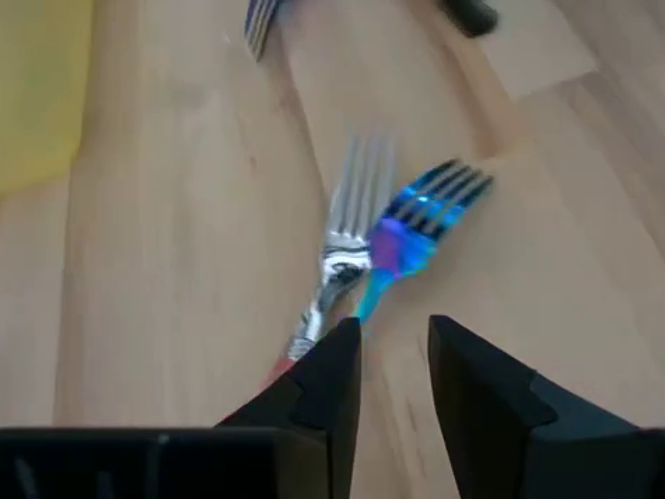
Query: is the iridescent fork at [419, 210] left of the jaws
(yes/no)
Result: No.
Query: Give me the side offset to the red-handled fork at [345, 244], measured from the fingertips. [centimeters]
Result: 1.5 centimeters to the left.
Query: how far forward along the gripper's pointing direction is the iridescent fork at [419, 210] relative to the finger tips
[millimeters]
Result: ~66 millimeters.
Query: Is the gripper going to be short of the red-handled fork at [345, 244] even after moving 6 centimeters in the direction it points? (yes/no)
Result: Yes.
